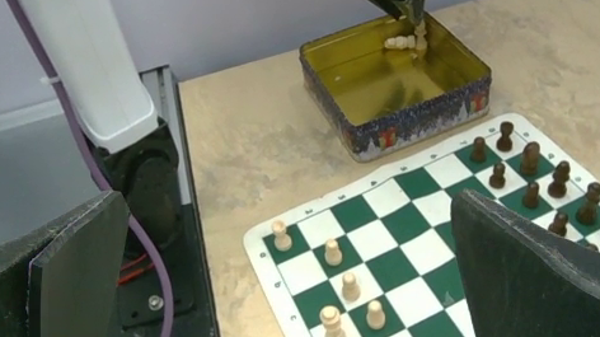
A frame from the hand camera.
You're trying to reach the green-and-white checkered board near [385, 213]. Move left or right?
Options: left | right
right
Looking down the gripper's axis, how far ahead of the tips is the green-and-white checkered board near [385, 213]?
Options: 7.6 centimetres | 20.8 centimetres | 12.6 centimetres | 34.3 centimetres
20.8 centimetres
